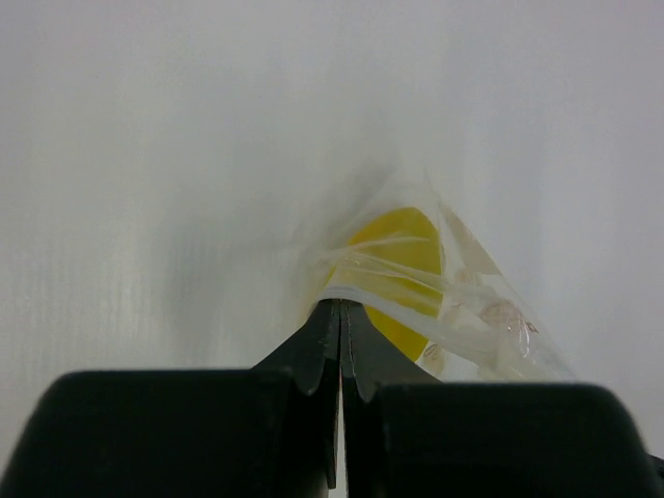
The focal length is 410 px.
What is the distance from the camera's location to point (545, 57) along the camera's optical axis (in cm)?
31.2

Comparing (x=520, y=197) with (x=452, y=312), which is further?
(x=520, y=197)

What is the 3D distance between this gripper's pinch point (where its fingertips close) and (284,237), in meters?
0.09

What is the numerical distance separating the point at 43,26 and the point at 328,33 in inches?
5.82

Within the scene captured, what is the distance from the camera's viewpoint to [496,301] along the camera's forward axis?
11.37 inches

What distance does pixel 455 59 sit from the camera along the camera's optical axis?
0.920ft

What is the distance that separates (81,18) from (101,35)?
0.036 feet

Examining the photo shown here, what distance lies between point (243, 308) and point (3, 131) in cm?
14.0

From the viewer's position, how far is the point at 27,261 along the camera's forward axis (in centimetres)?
18.8

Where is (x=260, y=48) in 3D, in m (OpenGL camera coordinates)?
(-0.044, 0.115, -0.230)

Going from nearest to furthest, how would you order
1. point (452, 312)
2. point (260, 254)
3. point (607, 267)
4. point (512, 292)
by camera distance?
point (260, 254) → point (452, 312) → point (512, 292) → point (607, 267)

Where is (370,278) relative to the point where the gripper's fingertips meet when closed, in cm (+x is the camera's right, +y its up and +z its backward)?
(1.8, 0.2, -8.6)

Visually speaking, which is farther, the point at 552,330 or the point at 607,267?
the point at 607,267

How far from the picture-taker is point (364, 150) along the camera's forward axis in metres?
0.25

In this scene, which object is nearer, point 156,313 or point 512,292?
point 156,313

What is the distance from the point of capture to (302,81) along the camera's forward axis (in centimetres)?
23.9

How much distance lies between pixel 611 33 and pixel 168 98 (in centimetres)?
36.3

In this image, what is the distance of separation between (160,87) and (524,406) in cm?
23.0

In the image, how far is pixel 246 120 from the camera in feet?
0.74

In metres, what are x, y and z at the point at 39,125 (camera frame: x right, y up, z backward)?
(-0.142, 0.059, -0.191)

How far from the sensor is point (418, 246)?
9.89 inches

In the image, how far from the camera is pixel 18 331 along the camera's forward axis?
186 mm

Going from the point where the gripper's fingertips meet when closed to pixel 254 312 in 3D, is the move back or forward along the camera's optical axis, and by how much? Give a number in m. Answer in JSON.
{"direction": "forward", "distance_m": 0.077}

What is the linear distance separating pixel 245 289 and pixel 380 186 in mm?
105

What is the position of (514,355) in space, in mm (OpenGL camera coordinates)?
(130, -78, -296)

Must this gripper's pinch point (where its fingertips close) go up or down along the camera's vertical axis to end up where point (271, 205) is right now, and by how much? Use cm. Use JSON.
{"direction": "up", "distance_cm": 4.4}

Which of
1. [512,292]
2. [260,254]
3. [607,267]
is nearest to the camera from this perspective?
[260,254]
